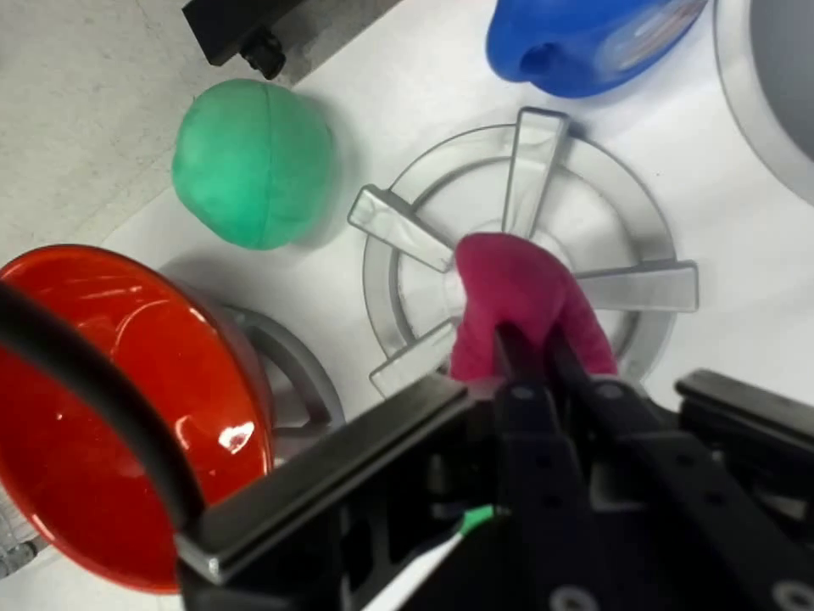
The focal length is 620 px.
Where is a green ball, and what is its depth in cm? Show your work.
Position in the image: (252, 168)
Opposite edges: (233, 242), (272, 85)
Size in the image = √((272 − 233)² + (242 − 85)²) = 162 px
Physical size ≈ 6.3 cm
Distance = focal length × physical size ÷ size in the image = 620 × 6.3 ÷ 162 = 24.1 cm
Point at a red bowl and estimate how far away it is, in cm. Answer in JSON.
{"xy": [71, 473], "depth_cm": 31.0}
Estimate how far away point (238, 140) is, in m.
0.23
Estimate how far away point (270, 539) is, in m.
0.08
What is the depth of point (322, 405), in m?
0.30
